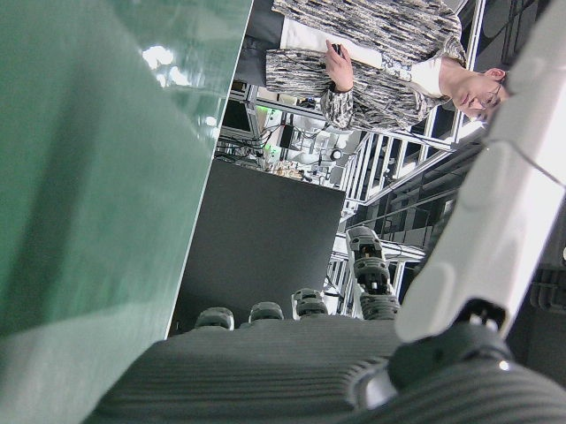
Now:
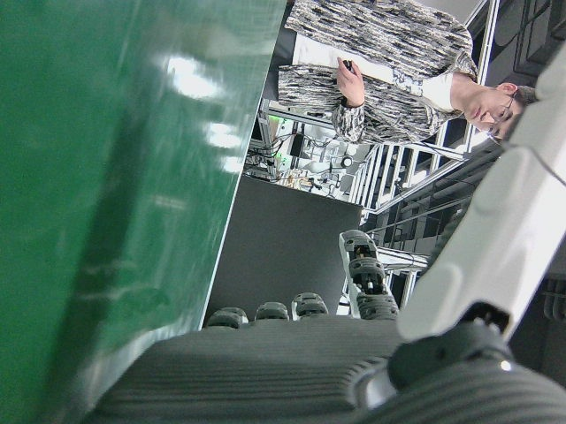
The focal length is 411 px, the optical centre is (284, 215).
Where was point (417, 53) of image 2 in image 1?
[406, 37]
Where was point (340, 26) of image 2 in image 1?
[327, 10]
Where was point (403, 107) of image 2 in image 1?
[392, 92]
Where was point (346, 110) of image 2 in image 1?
[334, 96]
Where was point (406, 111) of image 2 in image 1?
[395, 97]
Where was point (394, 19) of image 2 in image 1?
[383, 2]
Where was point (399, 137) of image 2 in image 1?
[388, 123]
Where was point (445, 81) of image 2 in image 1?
[434, 66]
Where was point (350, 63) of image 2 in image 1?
[339, 46]
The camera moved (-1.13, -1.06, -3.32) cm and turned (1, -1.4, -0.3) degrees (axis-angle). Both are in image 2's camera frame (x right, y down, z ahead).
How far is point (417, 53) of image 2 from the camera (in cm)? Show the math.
Match in image 1: (406, 37)
Lens distortion: small
Corrected for the turn = (406, 37) rotated by (-1, 1.4, 0.3) degrees = (417, 45)
Parallax in y = 45 − 53 = -8 px, too small to triangulate
Estimated depth ≈ 138.0 cm
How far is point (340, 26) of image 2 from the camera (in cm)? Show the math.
Match in image 1: (327, 10)
Lens distortion: small
Corrected for the turn = (327, 10) rotated by (-1, 1.4, 0.3) degrees = (338, 19)
Parallax in y = 19 − 26 = -7 px, too small to triangulate
Estimated depth ≈ 134.9 cm
